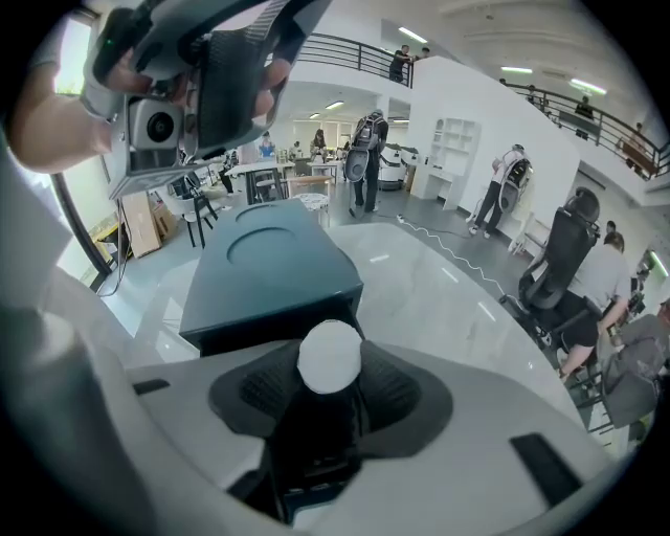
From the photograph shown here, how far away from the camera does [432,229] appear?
2.058 meters

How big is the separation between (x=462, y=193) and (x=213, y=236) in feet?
13.641

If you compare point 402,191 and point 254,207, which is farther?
point 402,191

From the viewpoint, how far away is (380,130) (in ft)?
5.608

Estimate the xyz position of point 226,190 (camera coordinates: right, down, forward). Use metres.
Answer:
(-2.664, -1.844, 3.274)

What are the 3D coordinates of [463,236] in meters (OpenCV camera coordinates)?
(1.981, -0.423, 1.984)

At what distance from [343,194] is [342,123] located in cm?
471.1

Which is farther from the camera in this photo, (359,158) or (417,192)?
(417,192)

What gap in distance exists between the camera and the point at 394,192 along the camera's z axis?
345.8 centimetres

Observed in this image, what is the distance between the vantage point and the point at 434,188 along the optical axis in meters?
3.216

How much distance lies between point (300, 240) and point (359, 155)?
2163 millimetres

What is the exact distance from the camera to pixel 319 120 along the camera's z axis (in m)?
4.873

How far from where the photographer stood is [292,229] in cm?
19.9

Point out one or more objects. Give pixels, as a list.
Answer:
- dark teal box (275, 275)

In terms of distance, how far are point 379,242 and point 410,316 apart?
199 millimetres

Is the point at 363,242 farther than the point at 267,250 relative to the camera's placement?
Yes

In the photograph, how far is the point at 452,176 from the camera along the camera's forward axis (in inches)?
95.54

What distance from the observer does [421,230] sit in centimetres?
199.7
